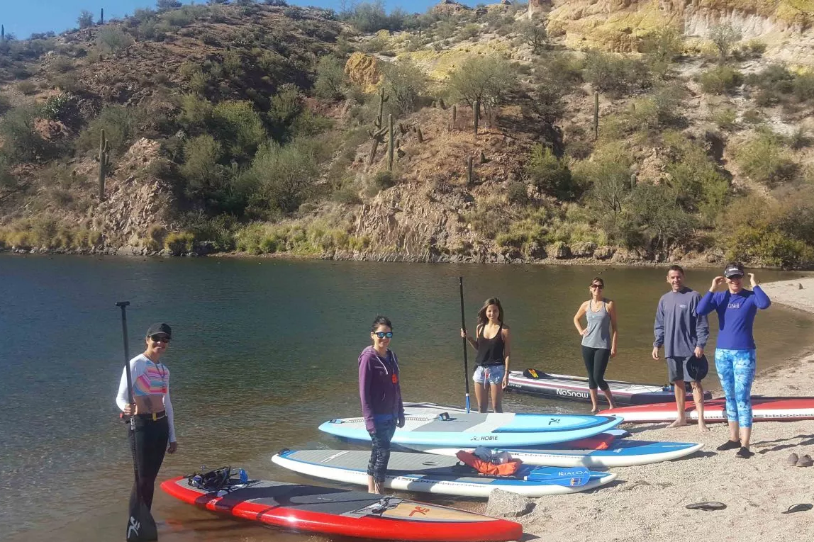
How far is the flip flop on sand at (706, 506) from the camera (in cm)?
559.4
